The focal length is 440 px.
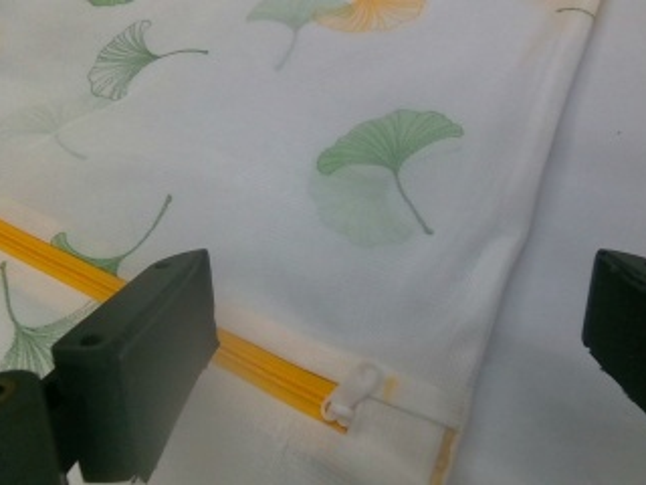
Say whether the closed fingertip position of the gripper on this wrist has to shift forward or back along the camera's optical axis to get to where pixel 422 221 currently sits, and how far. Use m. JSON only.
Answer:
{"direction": "forward", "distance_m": 0.037}

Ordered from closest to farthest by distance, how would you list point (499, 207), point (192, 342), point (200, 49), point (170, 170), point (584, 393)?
point (192, 342), point (584, 393), point (499, 207), point (170, 170), point (200, 49)

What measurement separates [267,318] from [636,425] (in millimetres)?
108

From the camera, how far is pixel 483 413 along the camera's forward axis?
0.116m

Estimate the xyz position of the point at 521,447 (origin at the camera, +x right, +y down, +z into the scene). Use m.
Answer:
(0.052, 0.054, 0.111)

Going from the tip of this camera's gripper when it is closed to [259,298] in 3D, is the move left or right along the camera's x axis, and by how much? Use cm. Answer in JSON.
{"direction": "left", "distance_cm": 3.9}

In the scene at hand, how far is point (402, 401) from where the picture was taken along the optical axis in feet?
0.399

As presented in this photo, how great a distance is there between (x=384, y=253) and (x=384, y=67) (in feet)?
0.301

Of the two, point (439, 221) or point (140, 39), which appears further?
point (140, 39)

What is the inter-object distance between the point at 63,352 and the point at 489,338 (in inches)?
4.16

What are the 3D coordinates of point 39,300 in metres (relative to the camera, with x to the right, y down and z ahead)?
(-0.102, 0.021, 0.167)

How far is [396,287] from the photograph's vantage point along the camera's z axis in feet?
0.456

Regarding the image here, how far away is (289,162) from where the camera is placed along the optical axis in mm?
174

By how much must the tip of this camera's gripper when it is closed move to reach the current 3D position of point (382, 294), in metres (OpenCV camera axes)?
(0.001, 0.010, 0.028)

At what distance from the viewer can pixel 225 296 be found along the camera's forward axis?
0.151 m

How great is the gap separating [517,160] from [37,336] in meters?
0.179

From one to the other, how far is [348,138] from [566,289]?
9.7cm

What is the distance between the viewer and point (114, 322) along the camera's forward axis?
0.072 metres

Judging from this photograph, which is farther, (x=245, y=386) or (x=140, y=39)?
(x=140, y=39)

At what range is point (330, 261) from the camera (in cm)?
14.9

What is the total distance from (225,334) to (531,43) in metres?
0.169

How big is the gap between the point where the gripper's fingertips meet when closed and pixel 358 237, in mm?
41

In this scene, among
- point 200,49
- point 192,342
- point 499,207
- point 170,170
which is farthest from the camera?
point 200,49

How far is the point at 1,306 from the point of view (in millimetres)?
169

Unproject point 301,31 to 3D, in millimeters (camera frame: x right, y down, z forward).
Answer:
(-10, -103, 214)

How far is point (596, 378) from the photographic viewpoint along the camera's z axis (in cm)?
11.4

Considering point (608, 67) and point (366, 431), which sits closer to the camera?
point (366, 431)
